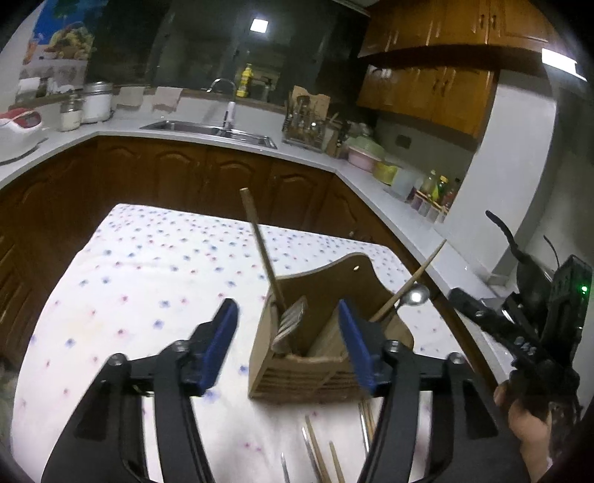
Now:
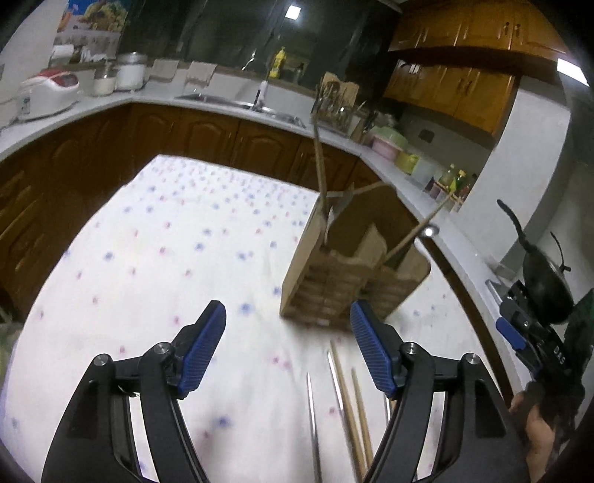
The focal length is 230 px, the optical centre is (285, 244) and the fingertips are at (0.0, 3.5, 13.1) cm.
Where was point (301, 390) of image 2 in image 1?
[275, 470]
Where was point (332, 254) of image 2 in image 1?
[290, 357]
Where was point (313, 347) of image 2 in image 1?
[286, 427]
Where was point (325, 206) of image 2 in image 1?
[277, 297]
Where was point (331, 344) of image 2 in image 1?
[306, 420]
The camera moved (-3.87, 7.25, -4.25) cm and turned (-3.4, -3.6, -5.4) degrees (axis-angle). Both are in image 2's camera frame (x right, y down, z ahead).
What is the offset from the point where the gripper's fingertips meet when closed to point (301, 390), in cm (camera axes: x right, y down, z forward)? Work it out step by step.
Match in image 1: (275, 470)
Lens distortion: too large to triangulate
Depth by eye ≈ 20.9 cm
Right of the camera ≈ 1.6 cm
Down from the camera ≈ 15.6 cm
Offset = (right, down, depth) - fingertips = (1.6, 15.6, 20.9) - (0.0, 3.5, 13.1) = (1.6, 12.1, 7.8) cm
Between the fingers? no
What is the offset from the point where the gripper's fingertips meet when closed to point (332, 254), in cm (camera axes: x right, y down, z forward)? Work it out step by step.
Match in image 1: (290, 357)
Lens distortion: too large to triangulate
Depth by eye ≈ 21.6 cm
Right of the camera = (x - centre x) · depth / focal length = (332 - 285) · 21.6 / 230 = 4.4 cm
Down from the camera = (y - centre y) · depth / focal length = (254 - 244) · 21.6 / 230 = 0.9 cm
Offset = (right, down, depth) - fingertips = (4.4, 0.9, 21.6) - (0.0, 3.5, 13.1) = (4.4, -2.6, 8.5) cm
Between the fingers? no
